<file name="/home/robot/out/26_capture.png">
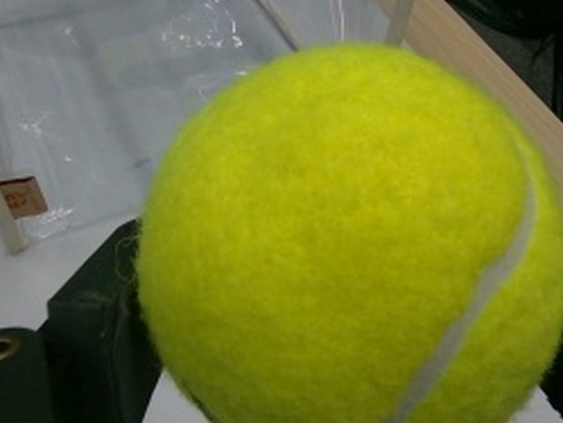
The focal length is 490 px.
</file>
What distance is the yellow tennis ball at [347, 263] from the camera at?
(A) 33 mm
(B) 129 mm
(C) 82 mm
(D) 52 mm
(D)

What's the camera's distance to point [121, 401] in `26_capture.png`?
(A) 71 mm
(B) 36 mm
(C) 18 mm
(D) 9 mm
(A)

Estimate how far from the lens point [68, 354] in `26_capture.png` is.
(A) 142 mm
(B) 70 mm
(B)

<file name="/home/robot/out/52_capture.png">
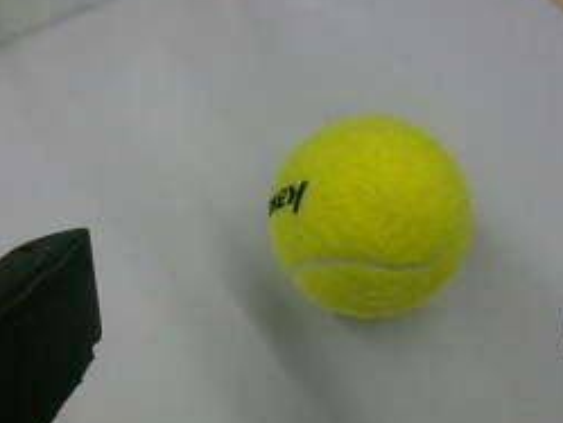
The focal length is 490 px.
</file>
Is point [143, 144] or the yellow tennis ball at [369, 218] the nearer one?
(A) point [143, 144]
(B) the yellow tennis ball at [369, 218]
(B)

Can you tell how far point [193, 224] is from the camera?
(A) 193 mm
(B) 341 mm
(A)

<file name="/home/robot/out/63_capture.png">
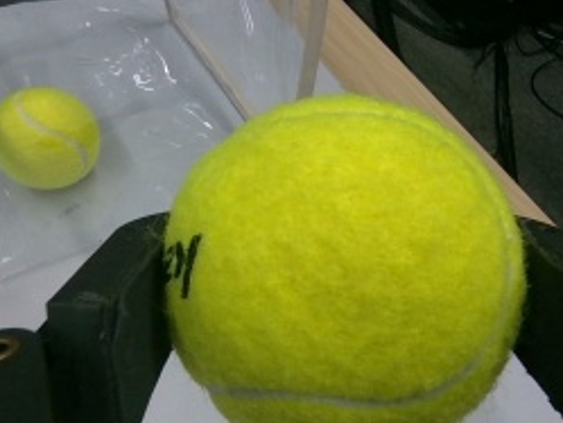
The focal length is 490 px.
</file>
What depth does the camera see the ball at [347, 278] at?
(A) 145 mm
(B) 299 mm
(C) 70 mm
(C)

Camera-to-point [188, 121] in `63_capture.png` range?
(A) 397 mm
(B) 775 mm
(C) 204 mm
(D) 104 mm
(A)

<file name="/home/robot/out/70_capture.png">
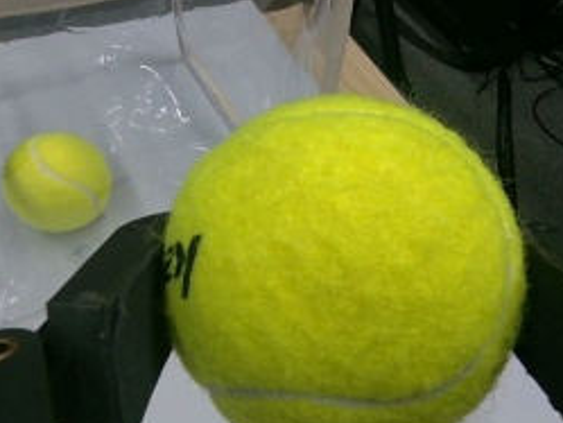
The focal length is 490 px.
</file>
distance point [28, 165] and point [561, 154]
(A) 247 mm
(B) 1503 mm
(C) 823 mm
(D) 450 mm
(B)

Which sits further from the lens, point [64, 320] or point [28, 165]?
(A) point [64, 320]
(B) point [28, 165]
(B)

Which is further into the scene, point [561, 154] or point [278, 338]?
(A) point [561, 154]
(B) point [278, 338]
(A)

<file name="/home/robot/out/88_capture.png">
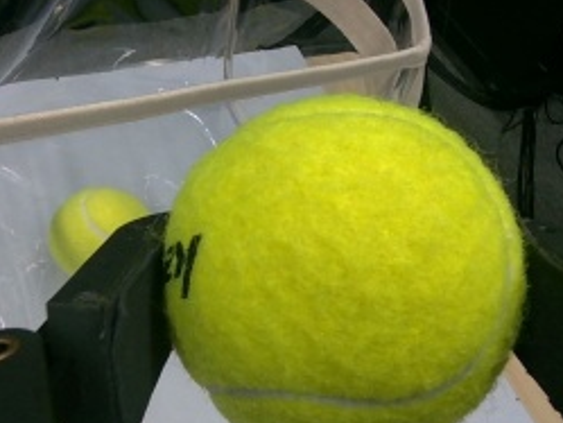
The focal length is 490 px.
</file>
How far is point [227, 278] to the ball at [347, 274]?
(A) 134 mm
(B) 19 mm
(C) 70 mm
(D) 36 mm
(B)

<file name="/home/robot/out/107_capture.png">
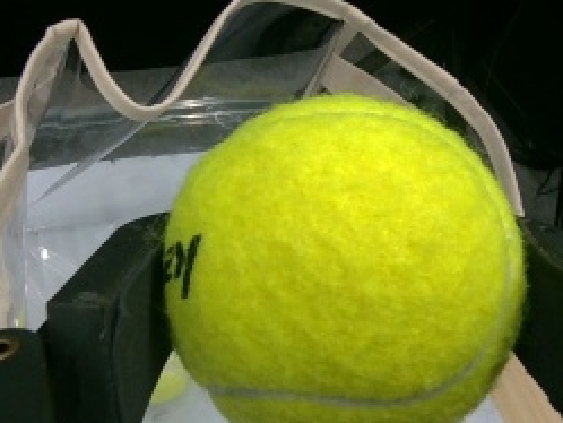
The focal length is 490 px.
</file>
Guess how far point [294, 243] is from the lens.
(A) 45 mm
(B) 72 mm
(B)

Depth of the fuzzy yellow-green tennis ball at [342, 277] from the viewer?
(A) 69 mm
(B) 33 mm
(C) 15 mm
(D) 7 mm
(A)

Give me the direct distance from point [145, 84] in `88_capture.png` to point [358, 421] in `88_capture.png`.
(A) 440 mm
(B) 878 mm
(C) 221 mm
(A)

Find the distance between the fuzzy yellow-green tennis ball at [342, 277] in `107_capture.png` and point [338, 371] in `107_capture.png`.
14 mm

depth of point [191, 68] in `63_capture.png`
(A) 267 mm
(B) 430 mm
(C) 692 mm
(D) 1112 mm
(B)

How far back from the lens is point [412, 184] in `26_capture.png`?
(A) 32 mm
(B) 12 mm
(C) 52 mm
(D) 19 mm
(C)

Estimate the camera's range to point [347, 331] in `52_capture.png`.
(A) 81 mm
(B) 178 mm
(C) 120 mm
(B)

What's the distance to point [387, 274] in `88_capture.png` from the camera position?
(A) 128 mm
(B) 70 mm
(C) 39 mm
(B)

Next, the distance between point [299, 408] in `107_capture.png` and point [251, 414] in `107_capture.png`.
9 mm

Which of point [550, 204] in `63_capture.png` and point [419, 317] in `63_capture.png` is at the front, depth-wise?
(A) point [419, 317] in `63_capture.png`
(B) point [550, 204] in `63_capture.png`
(A)

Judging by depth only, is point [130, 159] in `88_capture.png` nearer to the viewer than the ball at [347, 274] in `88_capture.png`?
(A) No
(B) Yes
(A)

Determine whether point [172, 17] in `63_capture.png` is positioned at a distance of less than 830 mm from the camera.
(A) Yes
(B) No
(A)

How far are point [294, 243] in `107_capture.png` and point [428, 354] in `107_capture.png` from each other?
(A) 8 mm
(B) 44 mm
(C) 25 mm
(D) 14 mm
(C)

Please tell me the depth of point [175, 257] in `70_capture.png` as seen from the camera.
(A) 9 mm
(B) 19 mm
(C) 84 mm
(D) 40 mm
(C)

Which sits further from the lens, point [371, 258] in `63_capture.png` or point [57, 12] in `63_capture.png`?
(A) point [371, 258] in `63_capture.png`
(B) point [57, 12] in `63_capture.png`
(B)

